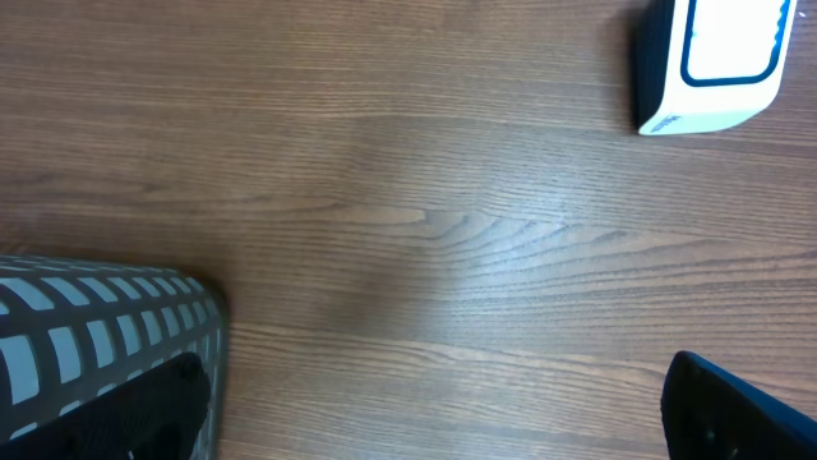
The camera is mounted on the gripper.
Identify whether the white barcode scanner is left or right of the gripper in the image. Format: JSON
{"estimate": "right"}

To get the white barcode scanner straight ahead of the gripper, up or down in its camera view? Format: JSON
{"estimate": "up"}

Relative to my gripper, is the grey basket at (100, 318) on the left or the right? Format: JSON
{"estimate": "left"}

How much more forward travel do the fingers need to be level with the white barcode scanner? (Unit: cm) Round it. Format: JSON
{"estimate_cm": 27}

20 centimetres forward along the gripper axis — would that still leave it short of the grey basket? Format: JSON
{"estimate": false}

